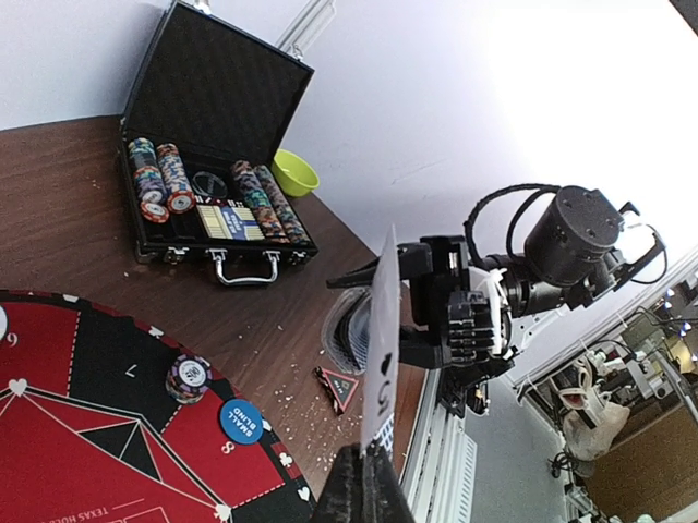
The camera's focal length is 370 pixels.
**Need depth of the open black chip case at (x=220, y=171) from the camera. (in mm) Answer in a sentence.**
The open black chip case at (x=220, y=171) lies at roughly 568 millimeters from the camera.

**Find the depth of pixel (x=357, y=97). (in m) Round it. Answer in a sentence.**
Relative to the camera, pixel (x=357, y=97) sits at a depth of 0.76 meters.

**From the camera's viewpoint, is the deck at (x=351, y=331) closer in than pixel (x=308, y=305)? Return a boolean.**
True

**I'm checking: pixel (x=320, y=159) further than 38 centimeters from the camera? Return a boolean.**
True

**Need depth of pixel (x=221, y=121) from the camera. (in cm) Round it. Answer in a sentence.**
From the viewpoint of this photo, pixel (x=221, y=121) is 54 centimeters away.

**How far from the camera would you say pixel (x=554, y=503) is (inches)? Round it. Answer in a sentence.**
Measured from the camera, pixel (x=554, y=503) is 25 inches away.

